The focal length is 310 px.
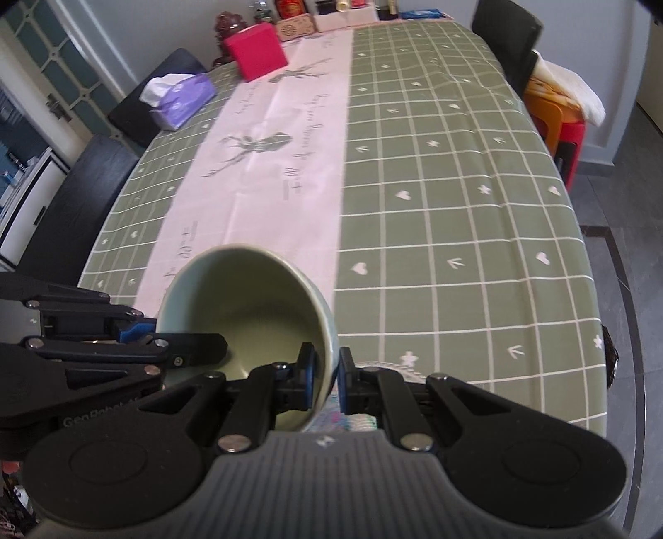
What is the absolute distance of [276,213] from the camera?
1.292ft

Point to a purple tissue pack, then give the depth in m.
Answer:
(182, 100), 0.603 m

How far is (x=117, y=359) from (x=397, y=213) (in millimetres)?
313

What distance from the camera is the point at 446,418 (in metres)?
0.07

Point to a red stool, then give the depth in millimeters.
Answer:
(568,125), 634 millimeters

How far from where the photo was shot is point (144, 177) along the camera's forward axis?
1.849ft

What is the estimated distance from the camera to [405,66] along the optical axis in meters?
0.51

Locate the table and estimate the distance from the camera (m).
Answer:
(456, 207), 0.326 m

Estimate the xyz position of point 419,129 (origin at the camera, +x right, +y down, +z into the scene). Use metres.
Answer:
(0.137, -0.221, 0.405)

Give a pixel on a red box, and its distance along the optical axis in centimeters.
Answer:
[257,58], 60.8 centimeters

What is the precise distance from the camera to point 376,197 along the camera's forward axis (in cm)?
36.3

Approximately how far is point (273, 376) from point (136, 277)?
42.8 centimetres

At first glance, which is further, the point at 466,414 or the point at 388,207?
the point at 388,207

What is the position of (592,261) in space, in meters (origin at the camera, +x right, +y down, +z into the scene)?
(1.087, -0.076, 0.919)

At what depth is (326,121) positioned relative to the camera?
0.47m

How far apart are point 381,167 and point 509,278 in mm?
216

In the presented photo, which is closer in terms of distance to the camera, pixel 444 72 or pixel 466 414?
pixel 466 414

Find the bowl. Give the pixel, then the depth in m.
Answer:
(245,303), 0.161 m

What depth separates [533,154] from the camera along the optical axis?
1.088 feet

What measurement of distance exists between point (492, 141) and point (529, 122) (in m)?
0.10

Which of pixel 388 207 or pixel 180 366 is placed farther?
pixel 388 207

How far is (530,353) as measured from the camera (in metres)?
0.23
